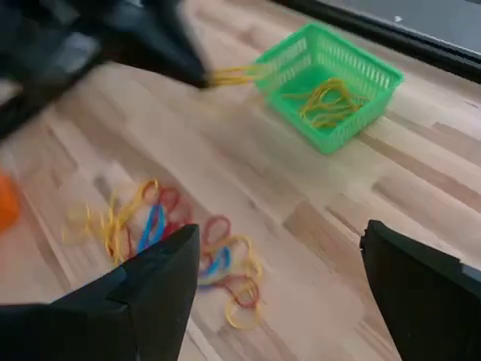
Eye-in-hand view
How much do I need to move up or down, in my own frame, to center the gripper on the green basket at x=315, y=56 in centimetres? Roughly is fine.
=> up 6
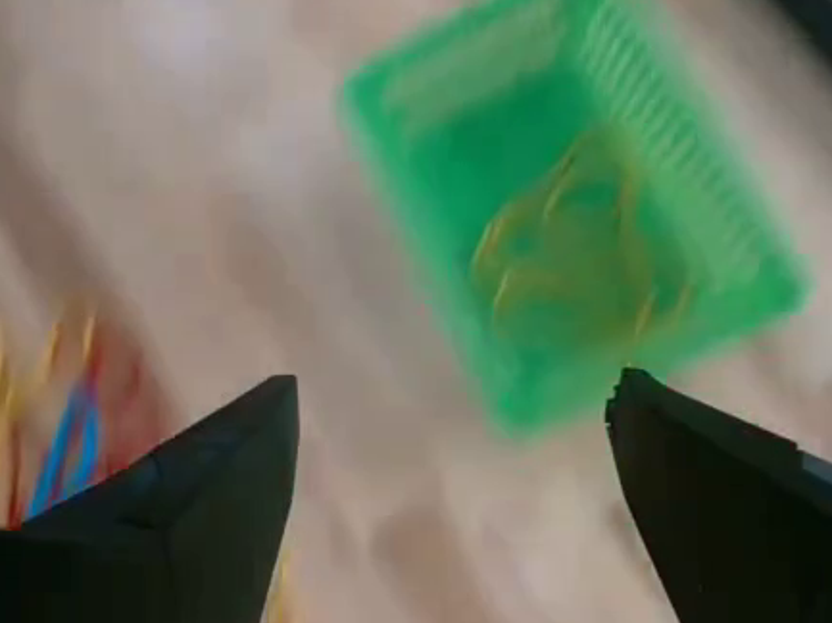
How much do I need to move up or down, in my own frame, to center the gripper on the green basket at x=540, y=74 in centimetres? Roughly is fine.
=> up 5
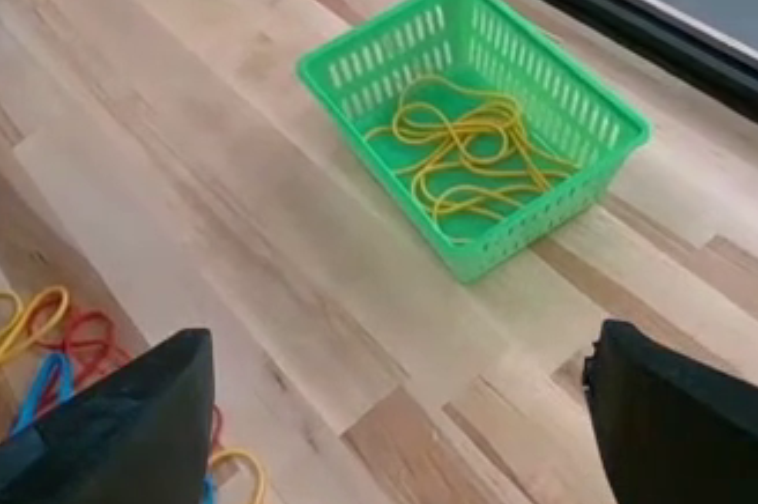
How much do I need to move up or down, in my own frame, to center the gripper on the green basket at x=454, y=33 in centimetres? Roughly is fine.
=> up 1
